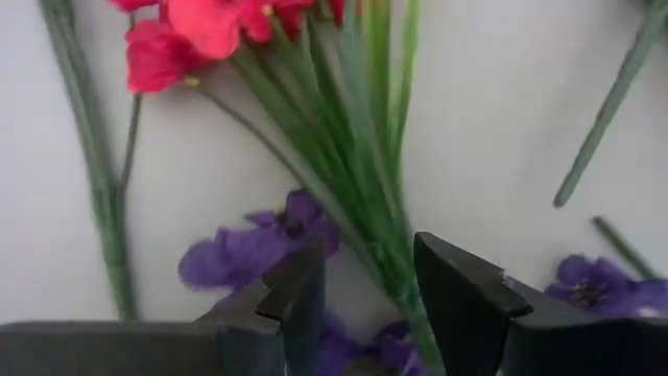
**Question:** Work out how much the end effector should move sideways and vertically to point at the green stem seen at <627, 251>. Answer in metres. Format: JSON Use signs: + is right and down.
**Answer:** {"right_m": 0.13, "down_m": 0.03}

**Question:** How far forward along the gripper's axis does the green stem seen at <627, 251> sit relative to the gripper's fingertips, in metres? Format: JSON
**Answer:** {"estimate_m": 0.04}

